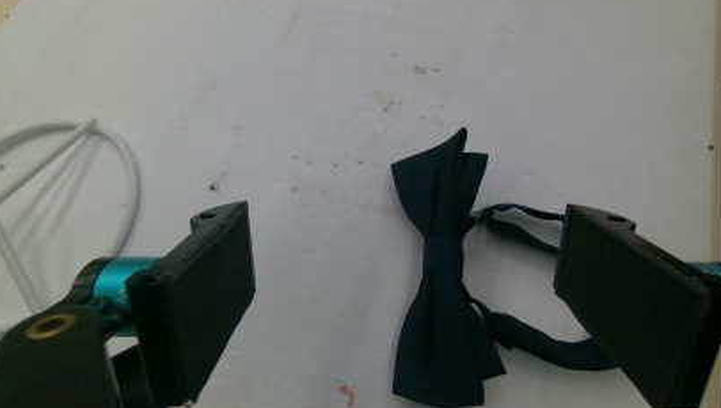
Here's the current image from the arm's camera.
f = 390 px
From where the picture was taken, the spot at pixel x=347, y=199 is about 21.5 cm away.
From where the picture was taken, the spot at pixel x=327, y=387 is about 18.1 cm away.
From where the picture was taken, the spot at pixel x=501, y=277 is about 18.8 cm away.
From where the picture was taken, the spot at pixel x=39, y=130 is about 26.3 cm away.
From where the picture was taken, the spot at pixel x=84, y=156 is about 25.2 cm away.
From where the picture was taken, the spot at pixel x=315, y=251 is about 20.7 cm away.
